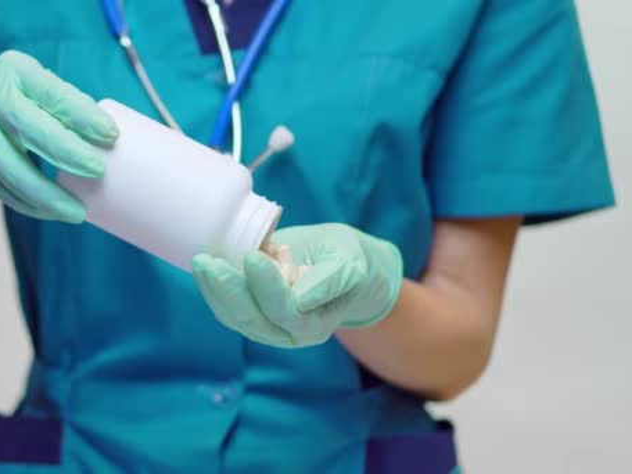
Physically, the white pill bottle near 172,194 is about 13.3 cm in length.
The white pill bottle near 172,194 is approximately 7.3 cm in width.
